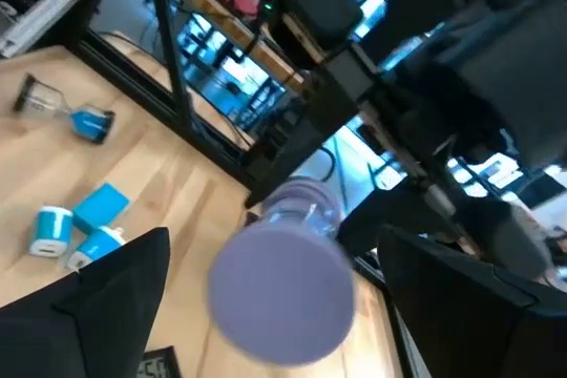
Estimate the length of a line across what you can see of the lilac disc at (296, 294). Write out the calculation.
Physical size ~ 4.2 cm
Edges: (208, 294), (353, 294)
Apparent size = 353 - 208 = 145 px
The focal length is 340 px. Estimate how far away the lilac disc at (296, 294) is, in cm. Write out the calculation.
Depth = focal length * physical size / apparent size = 340 * 4.2 / 145 = 9.8 cm
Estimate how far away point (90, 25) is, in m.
0.524
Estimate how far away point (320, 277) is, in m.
0.094
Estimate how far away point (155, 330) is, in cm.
32.2
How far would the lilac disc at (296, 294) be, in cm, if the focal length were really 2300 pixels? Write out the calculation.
Depth = focal length * physical size / apparent size = 2300 * 4.2 / 145 = 66.6 cm
